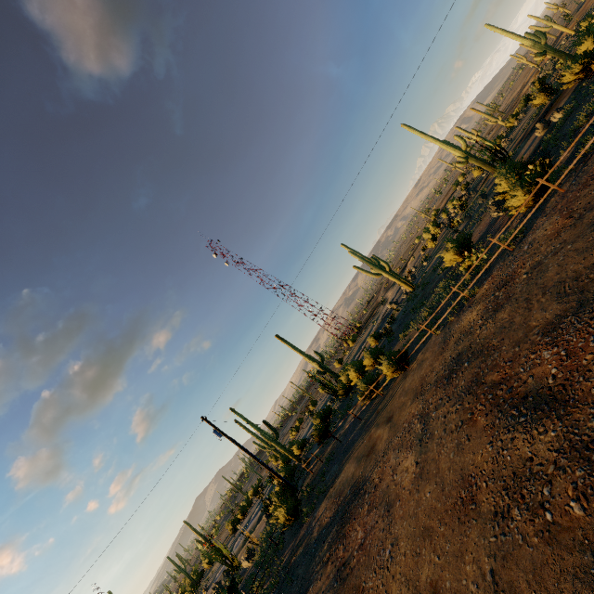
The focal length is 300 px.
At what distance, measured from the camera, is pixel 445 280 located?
2028cm

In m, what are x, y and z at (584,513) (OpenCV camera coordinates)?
(3.70, 2.79, 3.83)

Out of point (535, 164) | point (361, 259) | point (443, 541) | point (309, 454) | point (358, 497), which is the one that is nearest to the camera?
point (443, 541)

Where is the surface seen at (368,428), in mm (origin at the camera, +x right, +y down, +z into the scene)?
(3877, 7172, 16219)

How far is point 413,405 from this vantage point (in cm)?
1188

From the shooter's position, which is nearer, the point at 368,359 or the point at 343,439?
the point at 343,439

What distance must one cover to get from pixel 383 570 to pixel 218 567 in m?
45.3

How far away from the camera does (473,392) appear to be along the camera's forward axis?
26.3ft

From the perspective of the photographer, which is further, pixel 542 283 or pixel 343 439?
pixel 343 439

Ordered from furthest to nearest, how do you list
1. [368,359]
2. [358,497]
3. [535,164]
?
[368,359], [535,164], [358,497]

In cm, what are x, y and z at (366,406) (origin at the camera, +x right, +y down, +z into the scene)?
(460, 726, 1977)

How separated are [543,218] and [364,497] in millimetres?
12503

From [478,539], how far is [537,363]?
11.9 feet

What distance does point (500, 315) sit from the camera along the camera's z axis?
946 cm

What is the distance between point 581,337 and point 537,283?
3.40m

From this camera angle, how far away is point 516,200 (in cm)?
1306

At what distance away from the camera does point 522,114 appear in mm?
44656

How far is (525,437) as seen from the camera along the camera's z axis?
5.40 meters

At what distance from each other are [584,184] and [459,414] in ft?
28.8

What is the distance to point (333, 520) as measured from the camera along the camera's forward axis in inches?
486

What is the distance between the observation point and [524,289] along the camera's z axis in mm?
9031

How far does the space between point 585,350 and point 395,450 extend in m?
7.23
